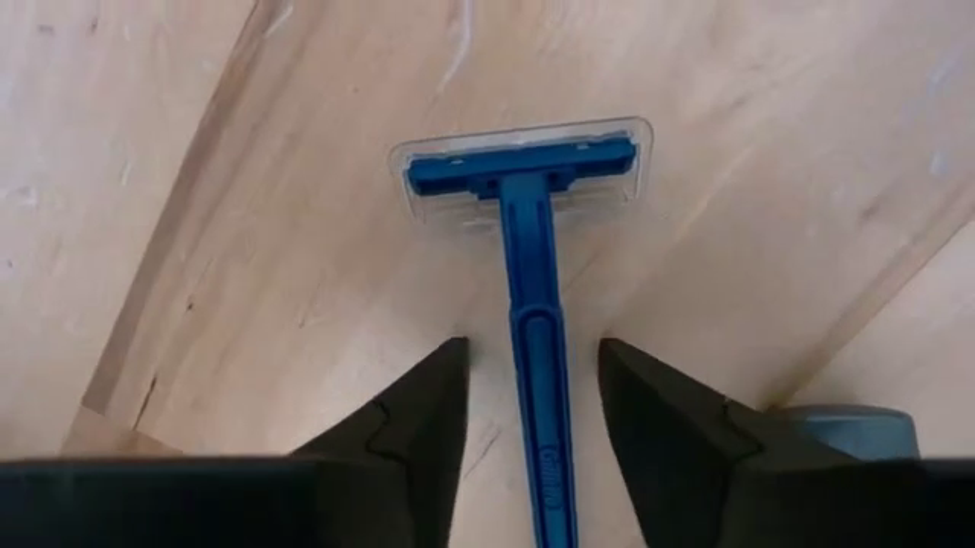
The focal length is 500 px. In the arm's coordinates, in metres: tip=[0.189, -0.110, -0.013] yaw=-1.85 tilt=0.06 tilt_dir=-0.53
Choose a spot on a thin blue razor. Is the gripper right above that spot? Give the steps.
Thin blue razor: pixel (532, 305)
Spot straight below the gripper: (537, 364)
Offset right in the picture: about -0.003 m
Offset up in the picture: about 0.021 m
Picture right, in the arm's axes = (cos(yaw), sin(yaw)) = (cos(-1.85), sin(-1.85)) = (-0.276, -0.961)
Picture up, in the arm's axes = (-sin(yaw), cos(yaw)) = (0.961, -0.276)
Move = offset right * picture right + offset up * picture up = -0.003 * (-0.276, -0.961) + 0.021 * (0.961, -0.276) = (0.021, -0.003) m
Goal = tip + move = (0.189, -0.110) + (0.021, -0.003) = (0.210, -0.113) m
Distance to move = sqrt(0.021^2 + (-0.003)^2) = 0.021 m
Lined up (within 0.02 m)? 0.021 >= 0.02, so no
